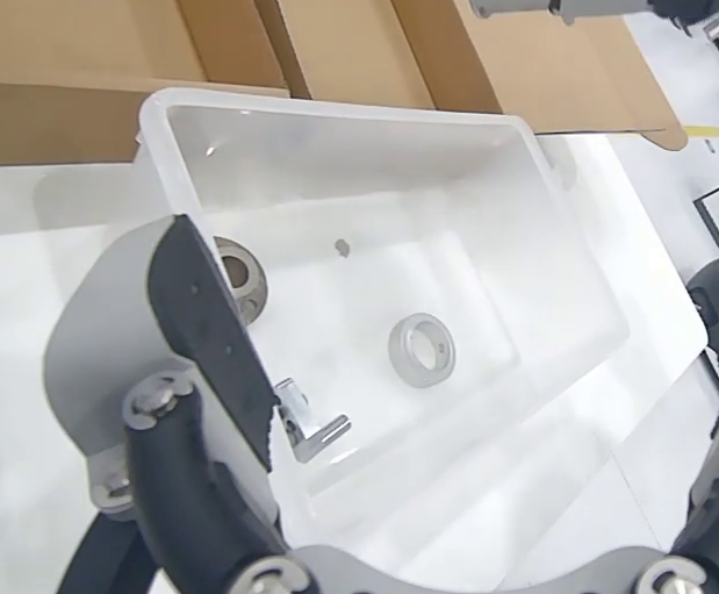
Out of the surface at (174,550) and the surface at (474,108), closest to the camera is the surface at (174,550).
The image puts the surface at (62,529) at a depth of 0.262 m.
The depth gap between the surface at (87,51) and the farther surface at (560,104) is 0.218 m.
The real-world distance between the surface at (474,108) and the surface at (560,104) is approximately 0.122 m.
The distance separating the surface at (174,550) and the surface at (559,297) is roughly 0.397 m.
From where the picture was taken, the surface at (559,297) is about 0.429 m away.
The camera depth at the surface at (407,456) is 0.375 m.
